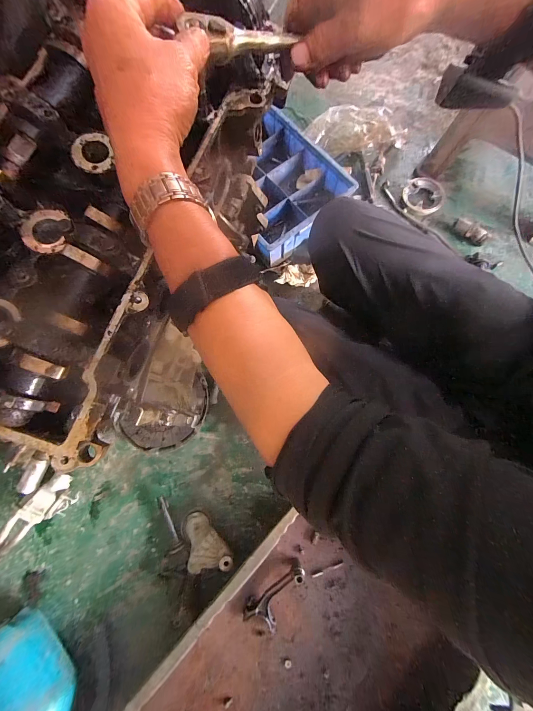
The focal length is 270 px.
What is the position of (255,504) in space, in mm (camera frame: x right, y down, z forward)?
(-26, 360, 654)

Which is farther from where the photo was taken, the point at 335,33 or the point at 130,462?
the point at 130,462

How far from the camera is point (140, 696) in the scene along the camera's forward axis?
1.634 ft

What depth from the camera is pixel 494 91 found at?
0.881 feet

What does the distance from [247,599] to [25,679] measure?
0.432m

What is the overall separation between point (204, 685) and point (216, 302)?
881 mm

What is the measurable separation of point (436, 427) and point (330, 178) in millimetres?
746

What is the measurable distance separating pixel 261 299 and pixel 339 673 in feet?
2.819

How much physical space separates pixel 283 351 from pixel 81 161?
0.258 m

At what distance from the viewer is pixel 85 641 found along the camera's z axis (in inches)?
23.65

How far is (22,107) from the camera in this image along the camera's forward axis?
0.744ft

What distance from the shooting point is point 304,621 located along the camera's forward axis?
0.595m

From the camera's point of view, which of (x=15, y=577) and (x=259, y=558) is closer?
(x=259, y=558)

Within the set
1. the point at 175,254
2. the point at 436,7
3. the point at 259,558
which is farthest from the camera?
the point at 259,558

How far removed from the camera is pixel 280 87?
0.957 feet

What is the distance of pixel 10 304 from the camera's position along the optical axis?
221 millimetres

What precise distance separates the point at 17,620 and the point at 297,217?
1140mm

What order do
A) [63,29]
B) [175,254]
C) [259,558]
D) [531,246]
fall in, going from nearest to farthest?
[175,254] < [63,29] < [259,558] < [531,246]

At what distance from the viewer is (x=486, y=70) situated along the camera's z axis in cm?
26.2

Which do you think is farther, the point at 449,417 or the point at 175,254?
the point at 449,417

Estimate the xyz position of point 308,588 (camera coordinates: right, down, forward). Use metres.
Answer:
(0.097, 0.540, 0.626)

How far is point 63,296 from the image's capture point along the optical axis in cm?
23.4

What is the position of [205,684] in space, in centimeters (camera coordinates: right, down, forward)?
(-13.3, 72.1, 59.3)
